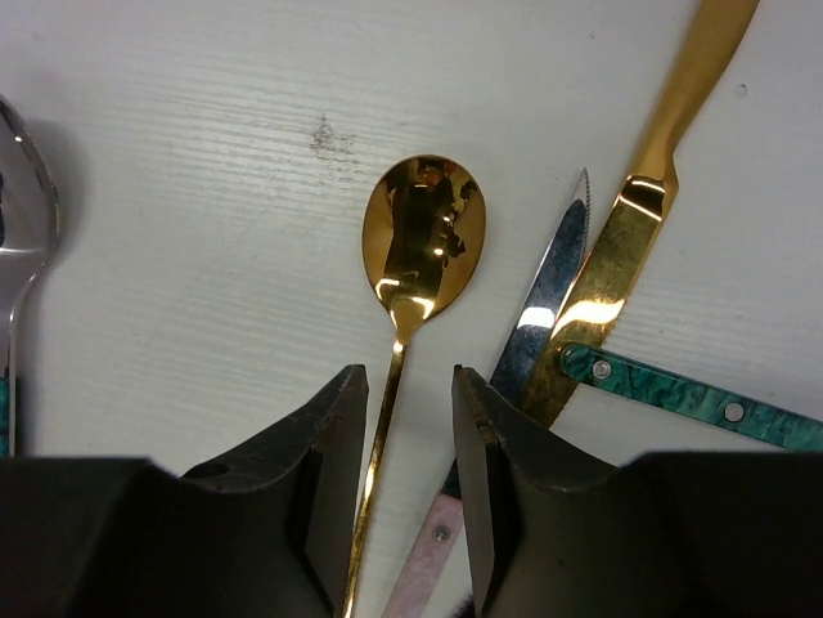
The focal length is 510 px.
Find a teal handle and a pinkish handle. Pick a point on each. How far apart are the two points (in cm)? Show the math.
Teal handle: pixel (682, 393), depth ≈ 16.4 cm
Pinkish handle: pixel (431, 554), depth ≈ 17.8 cm
Gap across the image ≈ 10.0 cm
Depth gap = 17.8 − 16.4 = 1.4 cm
Distance = √(gap across the image² + depth gap²) = √(10.0² + 1.4²) = 10.1 cm
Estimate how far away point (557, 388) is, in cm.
17.2
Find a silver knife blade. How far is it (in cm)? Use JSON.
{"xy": [547, 309], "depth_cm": 17.2}
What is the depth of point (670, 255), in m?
0.171
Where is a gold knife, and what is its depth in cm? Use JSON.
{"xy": [643, 193], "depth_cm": 16.8}
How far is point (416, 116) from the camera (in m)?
0.172
